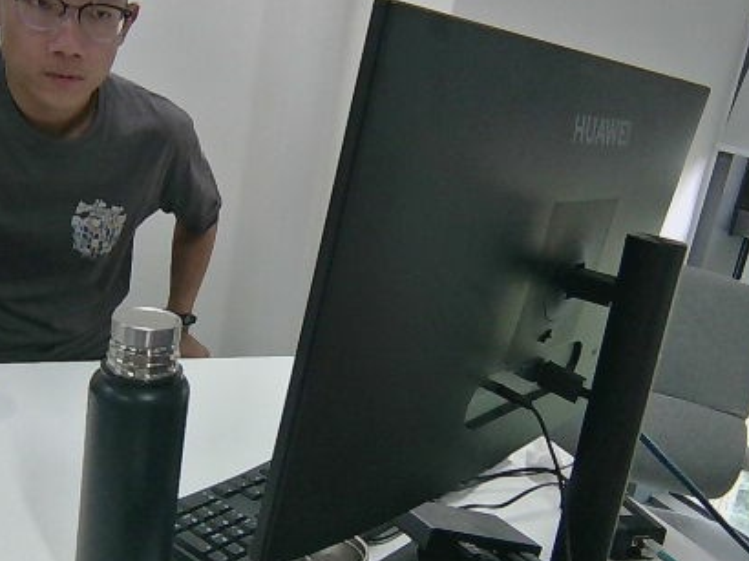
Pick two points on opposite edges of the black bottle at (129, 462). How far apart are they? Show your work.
Actual size ≈ 6.5 cm
Edges: (84, 459), (179, 467)
Apparent size = √((179 − 84)² + (467 − 459)²) = 95 px
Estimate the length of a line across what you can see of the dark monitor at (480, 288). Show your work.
Actual size ≈ 31.1 cm
Edges: (428, 497), (542, 43)
Apparent size = √((542 − 428)² + (497 − 43)²) = 468 px
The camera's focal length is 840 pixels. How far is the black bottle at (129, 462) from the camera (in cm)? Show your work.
Depth = focal length × actual size / apparent size = 840 × 6.5 / 95 = 57.5 cm
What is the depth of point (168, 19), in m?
2.171
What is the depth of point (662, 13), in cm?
200.9
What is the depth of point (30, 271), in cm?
112.2
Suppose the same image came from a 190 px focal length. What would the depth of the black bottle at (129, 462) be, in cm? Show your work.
Depth = focal length × actual size / apparent size = 190 × 6.5 / 95 = 13.0 cm
